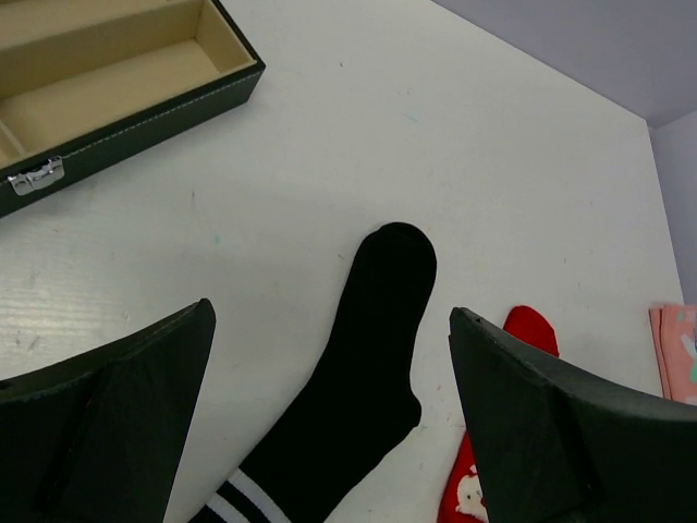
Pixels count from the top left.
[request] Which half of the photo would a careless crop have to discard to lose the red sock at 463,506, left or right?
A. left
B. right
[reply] B
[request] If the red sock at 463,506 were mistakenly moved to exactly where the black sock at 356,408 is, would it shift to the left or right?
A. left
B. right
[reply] A
